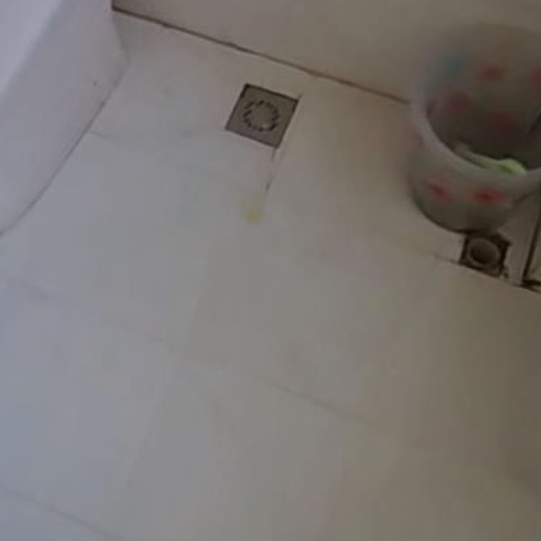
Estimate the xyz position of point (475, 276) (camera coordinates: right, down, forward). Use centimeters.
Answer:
(31.4, 1.0, 132.9)

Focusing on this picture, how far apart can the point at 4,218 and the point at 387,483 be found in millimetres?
722

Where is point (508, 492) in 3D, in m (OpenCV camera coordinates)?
(0.339, 0.318, 1.236)

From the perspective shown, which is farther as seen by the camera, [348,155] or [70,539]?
[348,155]

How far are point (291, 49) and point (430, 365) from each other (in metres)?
0.571

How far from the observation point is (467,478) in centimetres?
124.8

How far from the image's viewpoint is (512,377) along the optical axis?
4.127ft

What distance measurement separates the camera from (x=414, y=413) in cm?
128.0

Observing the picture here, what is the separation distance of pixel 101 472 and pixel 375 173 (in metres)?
0.646

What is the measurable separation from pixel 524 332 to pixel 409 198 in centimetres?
27.8

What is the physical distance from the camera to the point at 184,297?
4.474 feet

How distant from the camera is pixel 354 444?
128.0cm

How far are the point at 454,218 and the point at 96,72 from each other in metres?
0.623

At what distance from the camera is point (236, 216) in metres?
1.399

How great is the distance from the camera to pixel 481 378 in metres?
1.270

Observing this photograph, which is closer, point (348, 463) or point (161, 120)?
point (348, 463)

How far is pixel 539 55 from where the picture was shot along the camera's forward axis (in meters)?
1.220

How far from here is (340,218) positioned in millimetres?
1391

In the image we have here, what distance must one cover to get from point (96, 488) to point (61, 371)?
0.189 meters

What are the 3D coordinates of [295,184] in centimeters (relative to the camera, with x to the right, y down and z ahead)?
(4.0, -14.1, 141.0)
